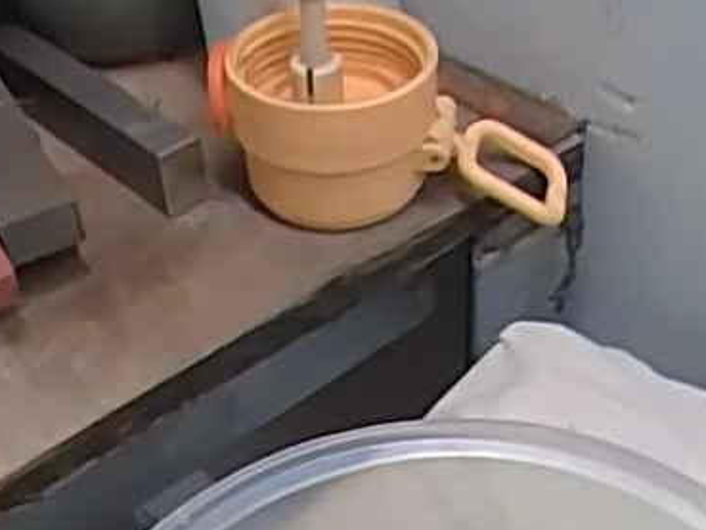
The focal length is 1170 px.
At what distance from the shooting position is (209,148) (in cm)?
37.4

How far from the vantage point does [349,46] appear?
0.37 m

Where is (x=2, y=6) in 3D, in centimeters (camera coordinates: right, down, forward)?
(-13.0, -9.6, 43.6)

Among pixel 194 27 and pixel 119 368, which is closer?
pixel 119 368

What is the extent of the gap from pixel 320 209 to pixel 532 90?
9.8 centimetres

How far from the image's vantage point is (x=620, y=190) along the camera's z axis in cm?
39.7

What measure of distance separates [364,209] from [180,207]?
2.44 inches

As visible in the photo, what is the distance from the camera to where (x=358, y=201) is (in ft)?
1.18

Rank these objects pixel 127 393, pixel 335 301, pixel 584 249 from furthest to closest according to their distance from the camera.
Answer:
1. pixel 584 249
2. pixel 335 301
3. pixel 127 393

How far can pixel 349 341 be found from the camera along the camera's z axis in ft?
1.36

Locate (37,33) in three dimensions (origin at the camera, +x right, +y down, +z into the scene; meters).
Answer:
(-0.118, -0.086, 0.437)

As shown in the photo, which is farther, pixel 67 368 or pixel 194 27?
pixel 194 27

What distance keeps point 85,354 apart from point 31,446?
0.103 ft

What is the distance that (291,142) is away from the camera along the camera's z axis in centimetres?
34.8

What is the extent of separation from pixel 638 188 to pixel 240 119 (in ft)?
0.45

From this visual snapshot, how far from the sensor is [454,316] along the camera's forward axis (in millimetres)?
436

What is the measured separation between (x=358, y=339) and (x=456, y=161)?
8.4 centimetres

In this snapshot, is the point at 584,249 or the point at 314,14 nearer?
the point at 314,14

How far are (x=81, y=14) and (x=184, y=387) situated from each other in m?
0.17

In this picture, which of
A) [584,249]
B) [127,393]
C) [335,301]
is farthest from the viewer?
[584,249]

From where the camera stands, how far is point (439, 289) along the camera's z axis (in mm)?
424

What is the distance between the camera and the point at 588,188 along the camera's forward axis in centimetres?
40.4

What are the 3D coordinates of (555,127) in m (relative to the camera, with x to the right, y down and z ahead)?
(0.069, -0.047, 0.398)
